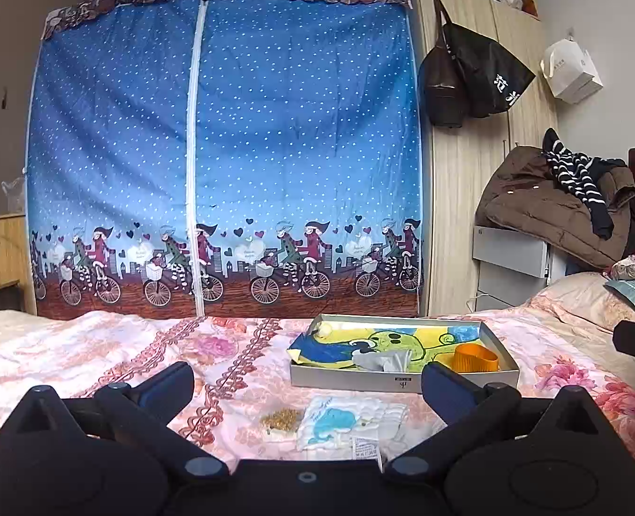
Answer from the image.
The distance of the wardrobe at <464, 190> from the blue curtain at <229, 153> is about 92.1 centimetres.
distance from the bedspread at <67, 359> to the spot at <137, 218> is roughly 73.7 centimetres
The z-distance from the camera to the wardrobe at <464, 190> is 132.9 centimetres.
